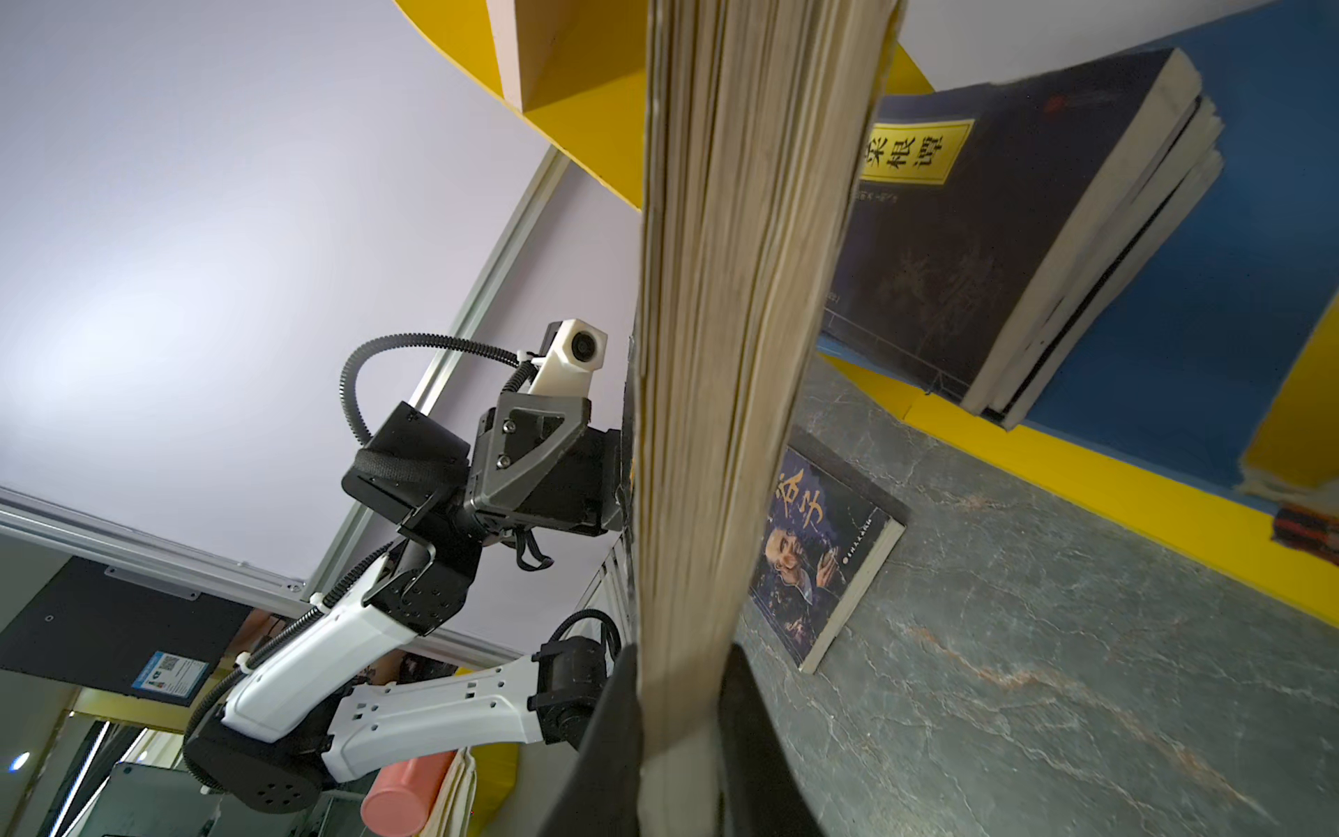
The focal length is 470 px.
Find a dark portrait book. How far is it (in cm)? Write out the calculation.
Pixel: (834, 521)
Edges: (765, 616), (855, 469)
Span in pixels = sqrt((855 - 765)^2 + (616 - 469)^2) = 172 px
Real span: about 16.2 cm
Distance from the camera = focal length * real span / span in pixels = 470 * 16.2 / 172 = 44.3 cm
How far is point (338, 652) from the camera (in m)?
0.371
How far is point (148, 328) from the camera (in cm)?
55.5
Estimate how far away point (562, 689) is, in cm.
47.2
